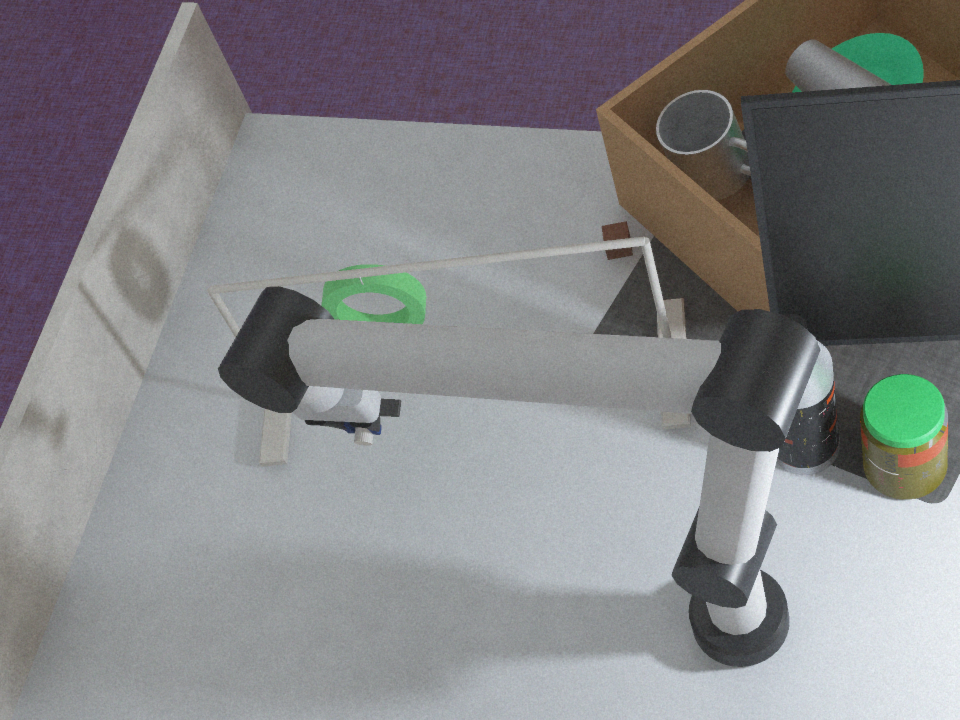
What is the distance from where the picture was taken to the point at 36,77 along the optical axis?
325.0 cm

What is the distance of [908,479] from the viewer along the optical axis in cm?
170.2

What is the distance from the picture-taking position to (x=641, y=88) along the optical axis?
1.886 metres

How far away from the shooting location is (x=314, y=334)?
1413 mm

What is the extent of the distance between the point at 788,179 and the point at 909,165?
10.4cm

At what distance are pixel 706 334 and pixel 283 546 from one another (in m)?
0.511

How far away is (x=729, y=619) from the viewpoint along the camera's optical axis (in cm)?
164.1

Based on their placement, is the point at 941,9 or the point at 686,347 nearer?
the point at 686,347

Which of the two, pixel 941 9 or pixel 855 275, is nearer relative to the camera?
pixel 855 275

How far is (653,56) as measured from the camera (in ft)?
9.678

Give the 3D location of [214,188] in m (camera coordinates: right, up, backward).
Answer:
(-0.329, 0.212, -2.162)

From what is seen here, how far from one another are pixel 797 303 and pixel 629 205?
0.348 m

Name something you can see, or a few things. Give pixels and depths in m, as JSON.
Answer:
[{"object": "mug", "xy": [699, 130], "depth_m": 1.948}, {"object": "block", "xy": [615, 234], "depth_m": 1.961}]

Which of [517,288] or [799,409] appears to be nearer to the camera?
[799,409]

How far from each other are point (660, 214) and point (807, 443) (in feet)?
1.093

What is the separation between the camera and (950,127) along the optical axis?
1455 millimetres

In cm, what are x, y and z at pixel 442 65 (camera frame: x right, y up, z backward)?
(-6.5, 51.4, -304.4)

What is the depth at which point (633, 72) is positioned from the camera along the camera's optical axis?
2940mm
